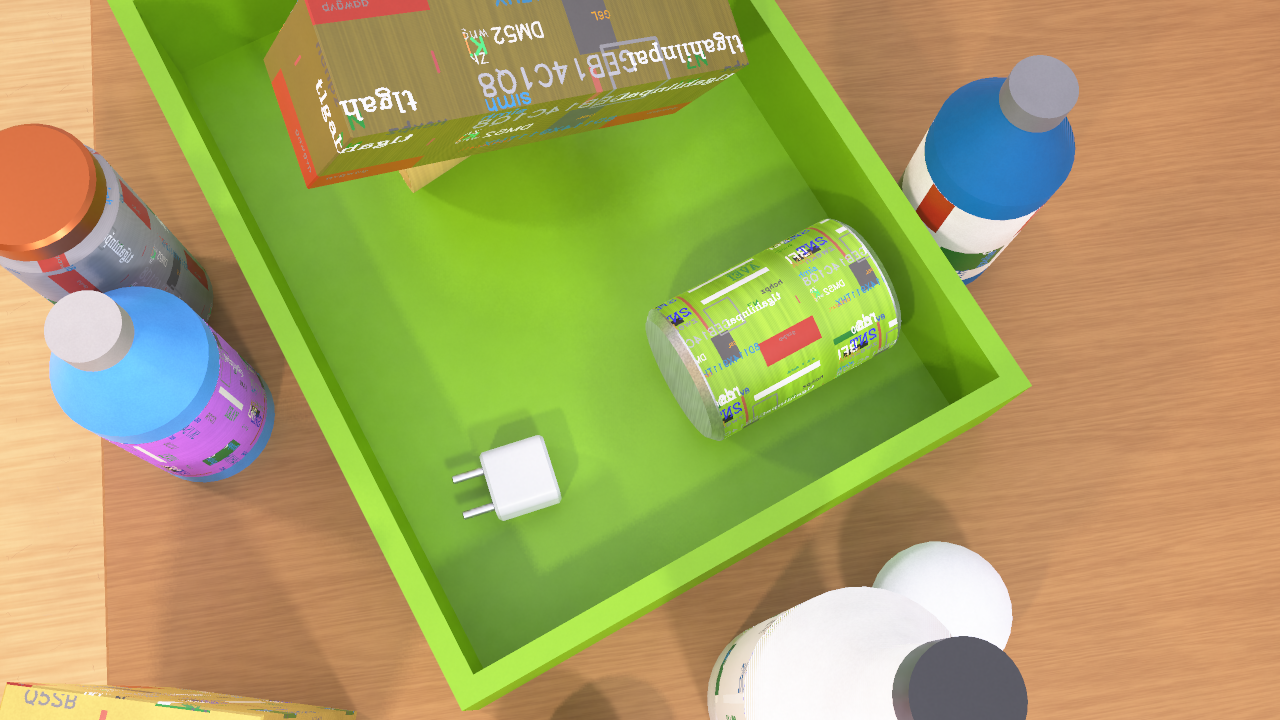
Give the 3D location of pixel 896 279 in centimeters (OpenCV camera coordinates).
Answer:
(13.3, -4.2, 60.7)

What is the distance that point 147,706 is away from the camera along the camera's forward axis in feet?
1.34

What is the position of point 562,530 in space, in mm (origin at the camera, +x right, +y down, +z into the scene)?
(-40, 87, 597)

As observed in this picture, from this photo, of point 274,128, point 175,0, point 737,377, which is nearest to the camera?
point 737,377

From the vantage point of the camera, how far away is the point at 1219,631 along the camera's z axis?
0.60m

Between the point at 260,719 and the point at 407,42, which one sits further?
the point at 407,42

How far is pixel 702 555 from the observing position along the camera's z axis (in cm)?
52.4

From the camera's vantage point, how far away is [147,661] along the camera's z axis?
0.57 metres

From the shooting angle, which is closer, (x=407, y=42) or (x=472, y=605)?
(x=407, y=42)

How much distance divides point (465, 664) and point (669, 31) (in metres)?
0.30

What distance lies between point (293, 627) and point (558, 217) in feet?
0.84

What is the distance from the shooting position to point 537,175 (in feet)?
2.14

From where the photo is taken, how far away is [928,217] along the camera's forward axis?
0.58 metres

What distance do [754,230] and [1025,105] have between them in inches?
7.35

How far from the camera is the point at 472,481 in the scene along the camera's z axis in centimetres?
60.2

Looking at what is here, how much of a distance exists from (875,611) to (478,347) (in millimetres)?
301

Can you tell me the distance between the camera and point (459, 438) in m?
0.61
